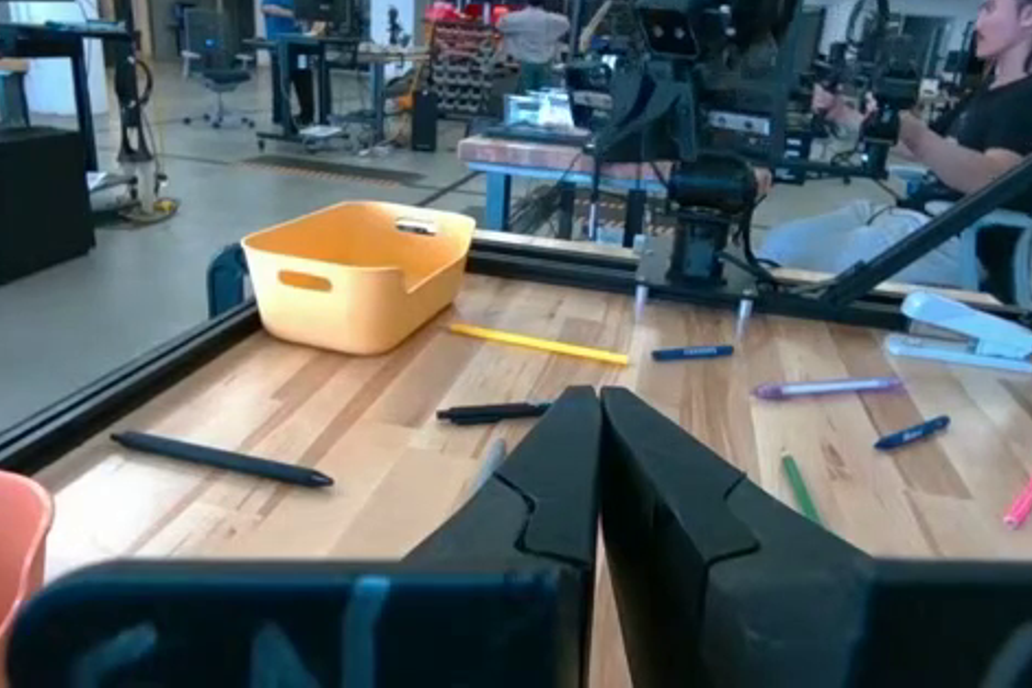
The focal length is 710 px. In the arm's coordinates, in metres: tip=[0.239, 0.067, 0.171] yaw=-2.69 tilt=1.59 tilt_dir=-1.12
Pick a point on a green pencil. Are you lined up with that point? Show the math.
Green pencil: at (789, 465)
Going straight down, the gripper lands: below the image
Error right in the image ≈ 0.164 m
Error up in the image ≈ 0.307 m
Image right, in the arm's axes = (cos(yaw), sin(yaw)) = (cos(-2.69), sin(-2.69)) = (-0.900, -0.436)
Image up, in the arm's axes = (-sin(yaw), cos(yaw)) = (0.436, -0.900)
Move = error right × image right + error up × image up = 0.164 × (-0.900, -0.436) + 0.307 × (0.436, -0.900) = (-0.014, -0.348) m
Goal = tip + move = (0.239, 0.067) + (-0.014, -0.348) = (0.225, -0.281) m
Length of the move = √((-0.014)² + (-0.348)²) = 0.348 m
Lined up (within 0.02 m)? 0.348 ≥ 0.02, so no
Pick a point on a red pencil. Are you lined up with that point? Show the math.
Red pencil: at (1024, 505)
Going straight down, the gripper lands: below the image
Error right in the image ≈ 0.302 m
Error up in the image ≈ 0.276 m
Image right, in the arm's axes = (cos(yaw), sin(yaw)) = (cos(-2.69), sin(-2.69)) = (-0.900, -0.436)
Image up, in the arm's axes = (-sin(yaw), cos(yaw)) = (0.436, -0.900)
Move = error right × image right + error up × image up = 0.302 × (-0.900, -0.436) + 0.276 × (0.436, -0.900) = (-0.151, -0.380) m
Goal = tip + move = (0.239, 0.067) + (-0.151, -0.380) = (0.088, -0.313) m
Length of the move = √((-0.151)² + (-0.380)²) = 0.409 m
Lined up (within 0.02 m)? 0.409 ≥ 0.02, so no
